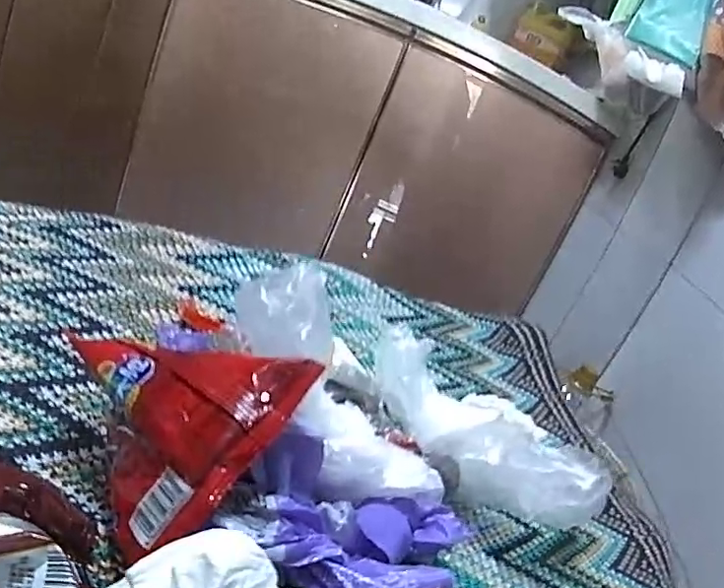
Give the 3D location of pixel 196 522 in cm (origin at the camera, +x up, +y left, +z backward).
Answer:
(-6.7, 4.8, -16.4)

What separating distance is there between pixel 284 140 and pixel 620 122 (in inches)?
26.66

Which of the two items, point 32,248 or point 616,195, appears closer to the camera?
point 32,248

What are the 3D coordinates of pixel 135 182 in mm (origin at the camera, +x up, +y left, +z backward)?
(250, 457, -1204)

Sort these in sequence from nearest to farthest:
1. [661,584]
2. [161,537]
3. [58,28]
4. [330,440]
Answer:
[161,537], [330,440], [661,584], [58,28]

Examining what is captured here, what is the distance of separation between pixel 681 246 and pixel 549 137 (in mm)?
331

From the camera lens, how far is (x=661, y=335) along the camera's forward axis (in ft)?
3.414

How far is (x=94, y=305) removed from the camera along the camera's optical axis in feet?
1.005

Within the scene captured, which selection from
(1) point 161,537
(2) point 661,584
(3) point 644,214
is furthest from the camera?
(3) point 644,214

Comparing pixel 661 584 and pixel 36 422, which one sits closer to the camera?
pixel 36 422

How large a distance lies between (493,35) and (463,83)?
1.799 feet

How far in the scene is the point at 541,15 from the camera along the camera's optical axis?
1.486 metres

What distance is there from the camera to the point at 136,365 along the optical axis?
192 mm

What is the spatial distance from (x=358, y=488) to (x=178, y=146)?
3.599 feet

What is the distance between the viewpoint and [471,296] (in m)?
1.319

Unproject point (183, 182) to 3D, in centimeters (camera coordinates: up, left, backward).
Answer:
(24.0, 35.3, -120.9)

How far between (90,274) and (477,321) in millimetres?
333

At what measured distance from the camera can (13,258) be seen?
0.313 m

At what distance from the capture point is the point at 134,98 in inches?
42.16

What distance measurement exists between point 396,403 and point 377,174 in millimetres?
942

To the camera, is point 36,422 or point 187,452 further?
point 36,422

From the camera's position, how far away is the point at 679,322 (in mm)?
1003

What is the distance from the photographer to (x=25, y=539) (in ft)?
0.448
